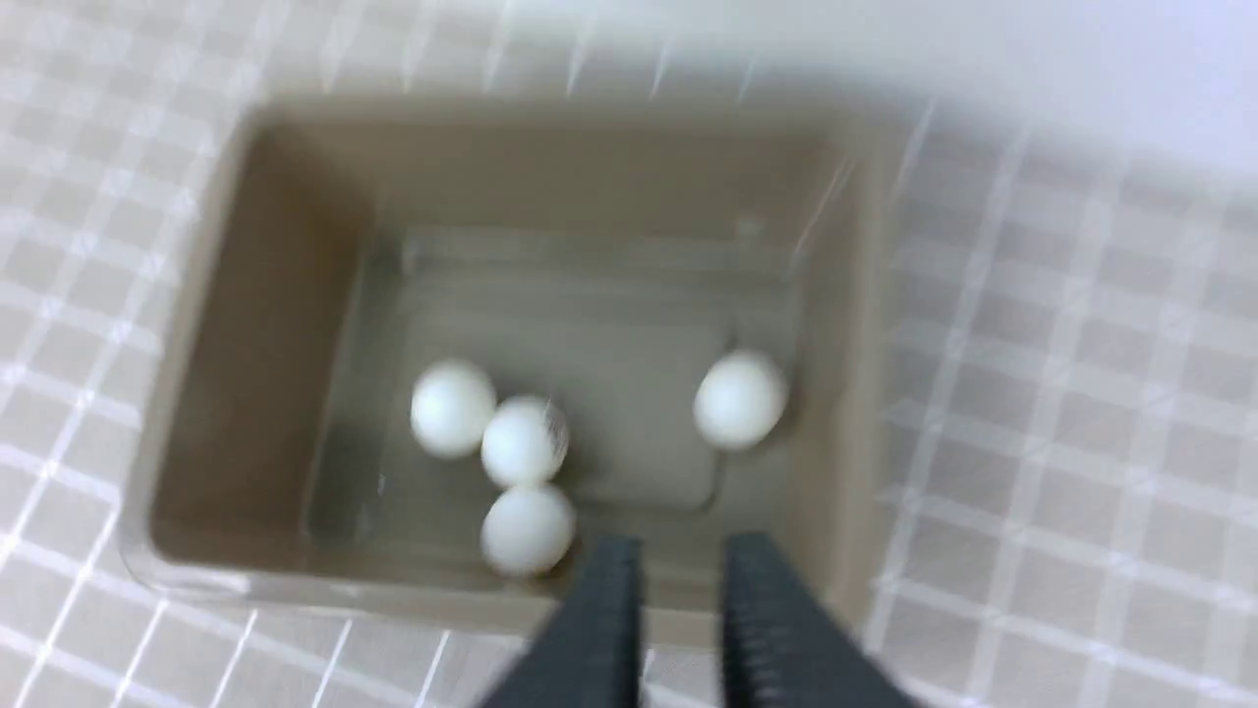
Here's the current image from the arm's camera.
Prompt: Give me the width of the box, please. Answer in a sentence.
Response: The span of the box from edge to edge is 30.2 cm.

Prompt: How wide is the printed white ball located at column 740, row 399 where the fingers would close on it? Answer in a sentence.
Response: The physical width of the printed white ball located at column 740, row 399 comes out to 5.0 cm.

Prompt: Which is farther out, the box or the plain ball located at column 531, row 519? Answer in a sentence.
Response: Seen from the camera, of the box and the plain ball located at column 531, row 519 the further one is the box.

